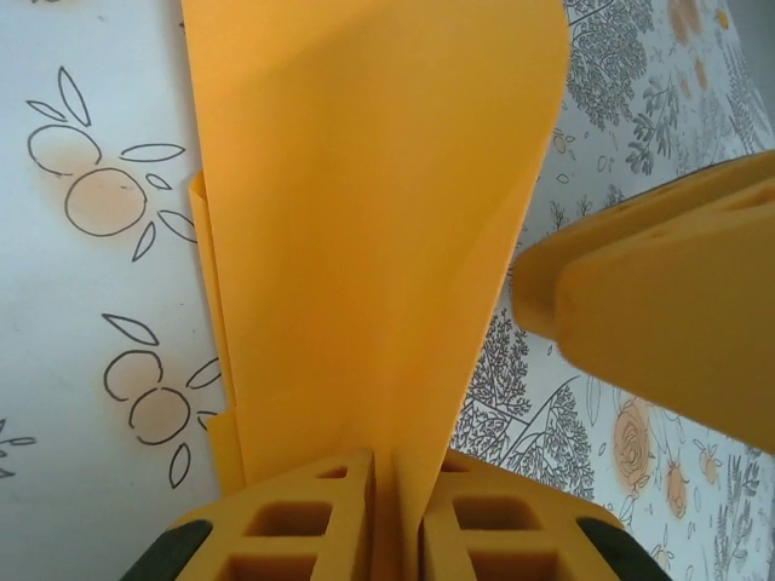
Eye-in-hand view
[request] Quick one: in the hand's frame, is the orange sheet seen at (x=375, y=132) up or down from the tool line, and how far? (in meters)
[reply] Up 0.058 meters.
[request] Along the gripper's pointing direction, would the orange sheet lie beyond a 0.018 meters advance? Return a boolean.
[reply] True
